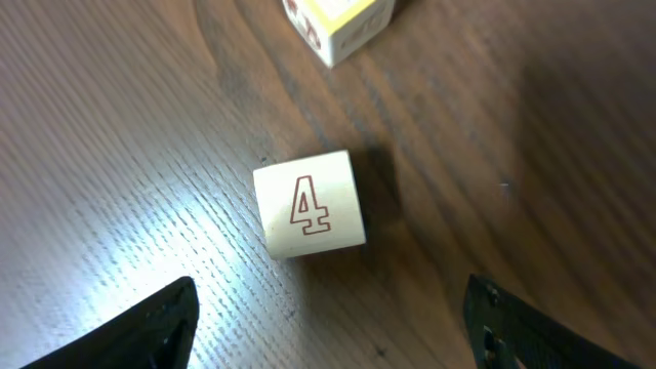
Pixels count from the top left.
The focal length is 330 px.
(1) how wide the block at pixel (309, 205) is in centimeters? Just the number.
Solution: 3.0
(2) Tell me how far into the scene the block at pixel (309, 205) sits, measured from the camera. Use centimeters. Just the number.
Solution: 10.1
